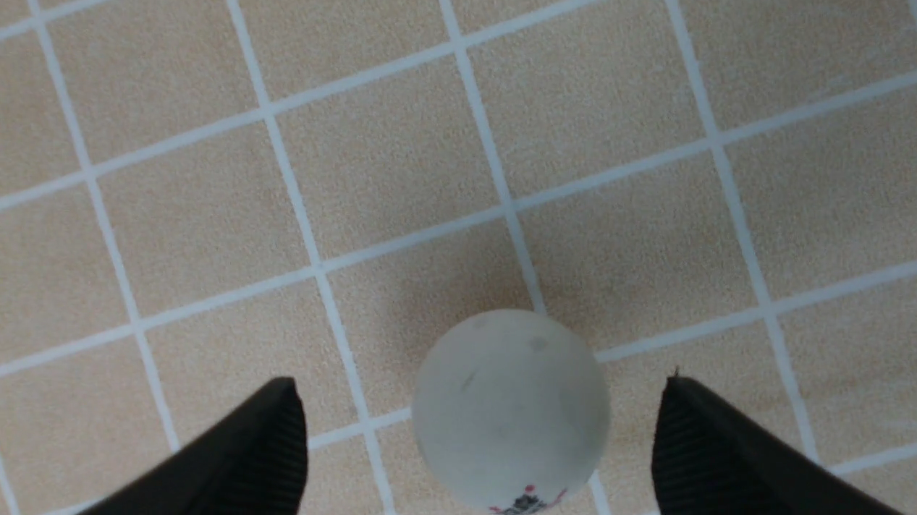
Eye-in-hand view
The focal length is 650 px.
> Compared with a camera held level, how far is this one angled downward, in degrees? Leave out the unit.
84
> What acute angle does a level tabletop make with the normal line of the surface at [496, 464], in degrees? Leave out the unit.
76
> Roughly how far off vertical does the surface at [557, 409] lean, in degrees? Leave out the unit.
62
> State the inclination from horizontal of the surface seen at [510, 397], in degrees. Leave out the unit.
21
